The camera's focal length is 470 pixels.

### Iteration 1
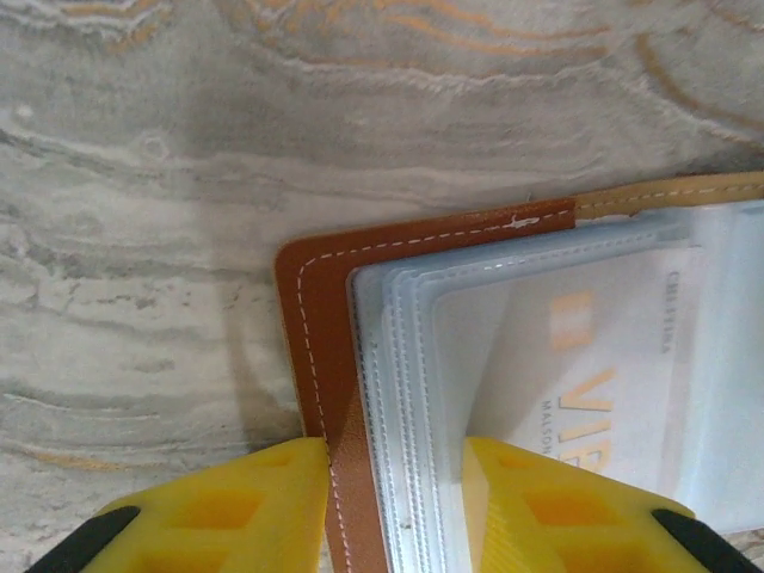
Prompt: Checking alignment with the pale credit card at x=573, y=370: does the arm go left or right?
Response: I'm going with right.

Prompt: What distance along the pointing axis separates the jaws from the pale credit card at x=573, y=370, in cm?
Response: Around 0.8 centimetres forward.


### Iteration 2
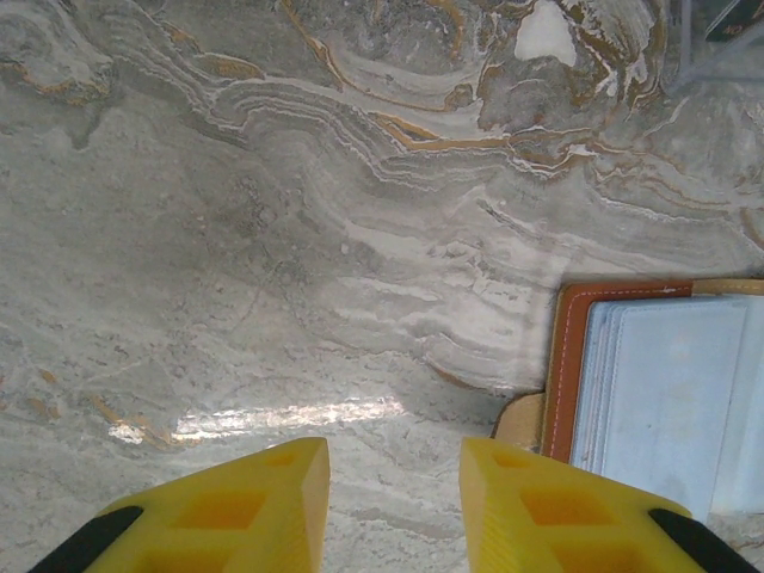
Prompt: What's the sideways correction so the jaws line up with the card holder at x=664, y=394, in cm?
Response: It's 10.0 centimetres to the right.

